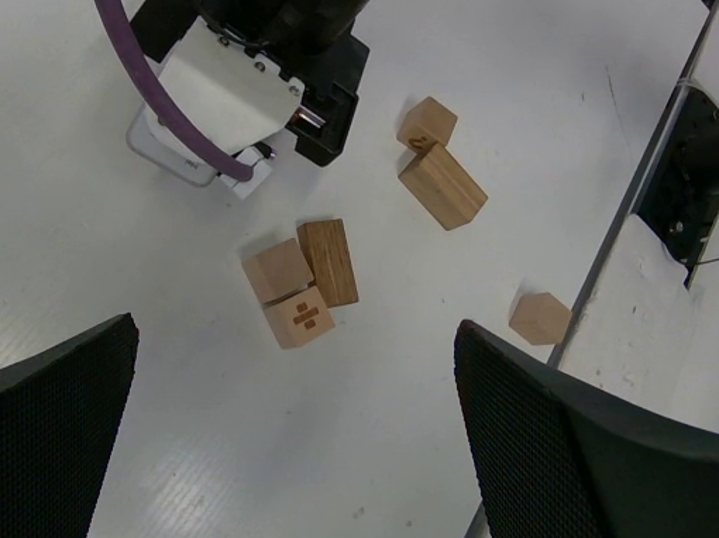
Fingertips to the small cube at <539, 320>, what's the distance?
[1] 33.9 cm
[2] 65.2 cm
-> 1
fingertips—the longer tan rectangular block at <436, 179> distance?
[1] 60.7 cm
[2] 28.5 cm
-> 2
How far laterally do the gripper fingers have to travel to be aligned with the plain cube at <279, 271>?
-> Left by 1.7 cm.
